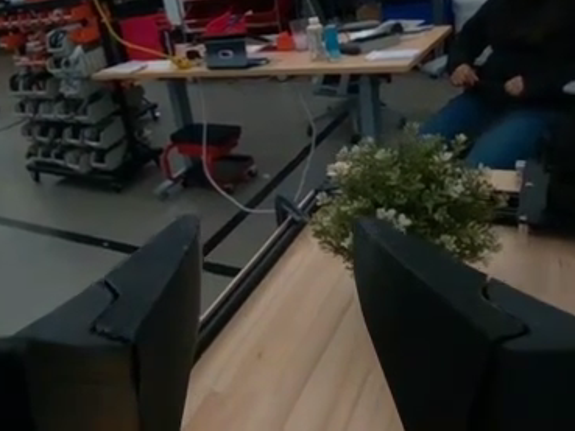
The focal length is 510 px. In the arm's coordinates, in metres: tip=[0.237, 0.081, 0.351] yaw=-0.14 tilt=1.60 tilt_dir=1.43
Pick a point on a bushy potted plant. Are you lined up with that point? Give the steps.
Bushy potted plant: pixel (409, 189)
Going straight down, the gripper lands: below the image
Gap right in the image ≈ 0.143 m
Gap up in the image ≈ 0.369 m
Image right, in the arm's axes = (cos(yaw), sin(yaw)) = (cos(-0.14), sin(-0.14)) = (0.990, -0.140)
Image up, in the arm's axes = (-sin(yaw), cos(yaw)) = (0.140, 0.990)
Move = gap right * image right + gap up * image up = 0.143 * (0.990, -0.140) + 0.369 * (0.140, 0.990) = (0.193, 0.345) m
Goal = tip + move = (0.237, 0.081) + (0.193, 0.345) = (0.430, 0.426) m
Length of the move = sqrt(0.193^2 + 0.345^2) = 0.395 m
Lined up (within 0.02 m)? 0.395 >= 0.02, so no
